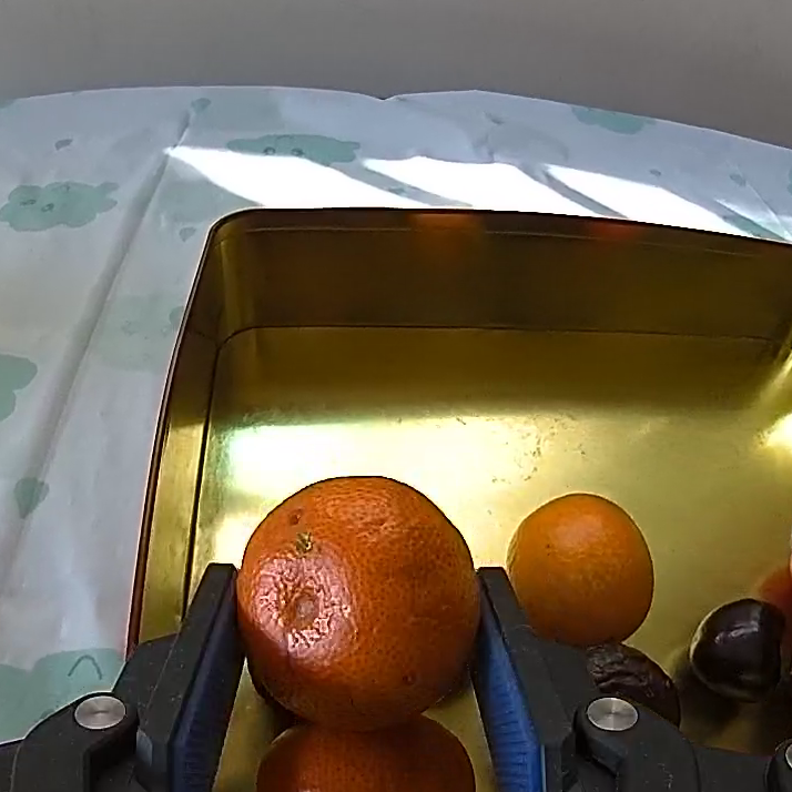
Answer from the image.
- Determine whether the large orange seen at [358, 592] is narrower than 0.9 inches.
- no
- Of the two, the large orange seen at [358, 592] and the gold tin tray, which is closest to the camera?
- the large orange
